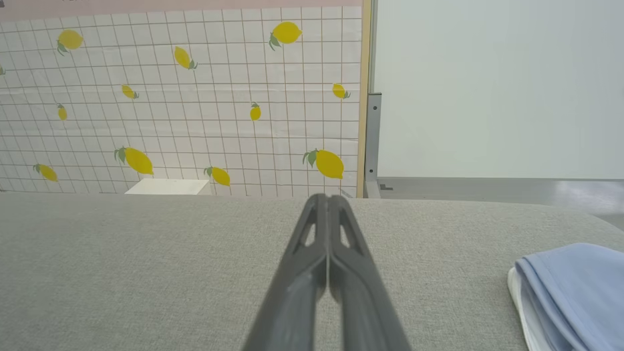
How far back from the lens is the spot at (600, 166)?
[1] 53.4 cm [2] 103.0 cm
2
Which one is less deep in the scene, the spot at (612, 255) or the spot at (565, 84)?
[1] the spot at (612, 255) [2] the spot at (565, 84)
1
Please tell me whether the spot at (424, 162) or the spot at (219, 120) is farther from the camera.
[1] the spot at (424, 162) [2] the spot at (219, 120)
1
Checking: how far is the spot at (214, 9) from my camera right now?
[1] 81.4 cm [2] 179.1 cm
1
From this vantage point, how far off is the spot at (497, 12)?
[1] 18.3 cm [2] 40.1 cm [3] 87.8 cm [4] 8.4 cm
3
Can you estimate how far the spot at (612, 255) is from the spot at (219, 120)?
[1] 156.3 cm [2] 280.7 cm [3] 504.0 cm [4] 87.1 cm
4
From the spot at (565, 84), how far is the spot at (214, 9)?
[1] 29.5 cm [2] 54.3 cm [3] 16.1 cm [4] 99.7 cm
4
